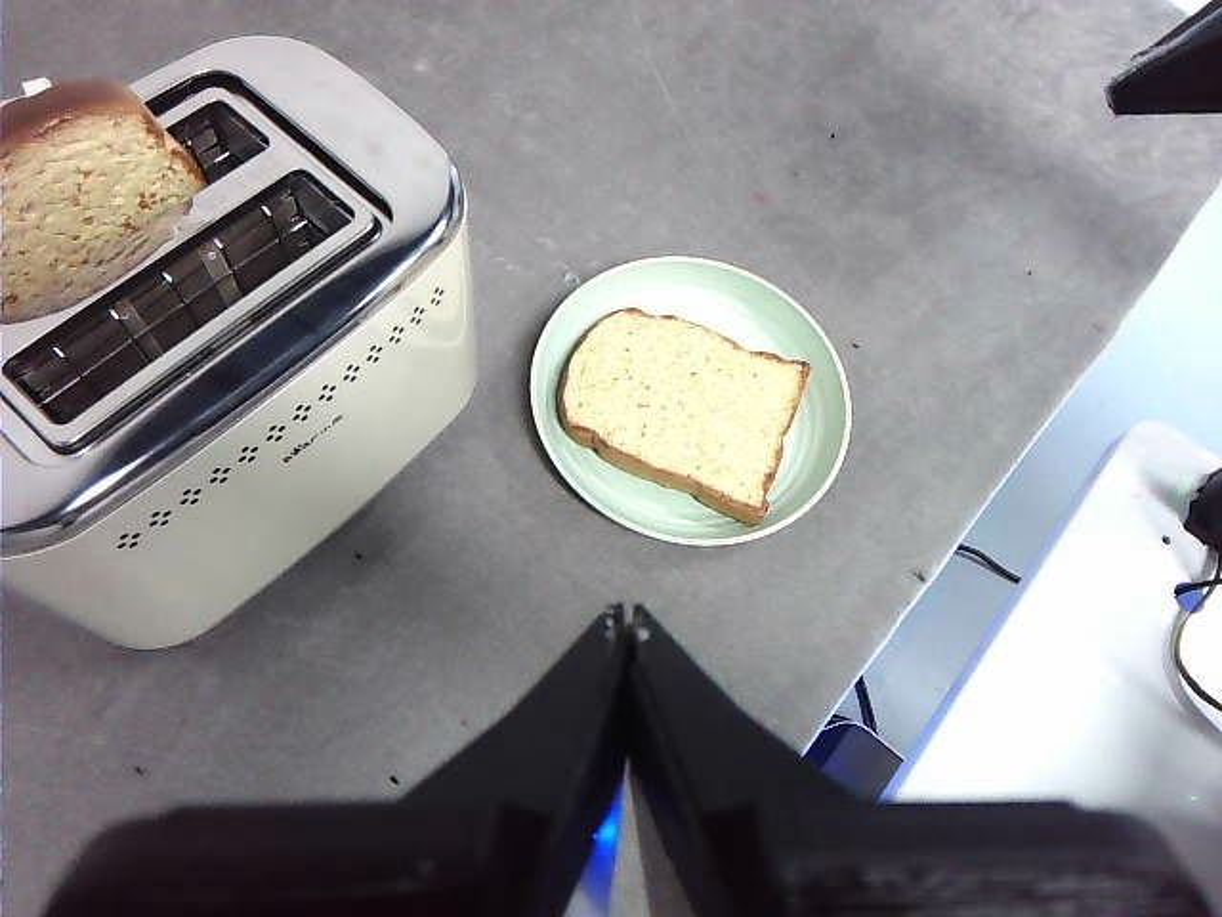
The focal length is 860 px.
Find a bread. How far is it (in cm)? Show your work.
Pixel: (684, 409)
Edge pixels: (565, 368), (781, 445)
Span in pixels = √((781 − 565)² + (445 − 368)²) = 229 px
Physical span ≈ 13.8 cm
Depth = focal length × physical span ÷ span in pixels = 860 × 13.8 ÷ 229 = 51.8 cm
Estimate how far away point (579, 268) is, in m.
0.589
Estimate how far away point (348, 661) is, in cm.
47.0
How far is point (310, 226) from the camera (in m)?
0.392
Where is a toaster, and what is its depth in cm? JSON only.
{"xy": [214, 409], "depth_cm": 32.5}
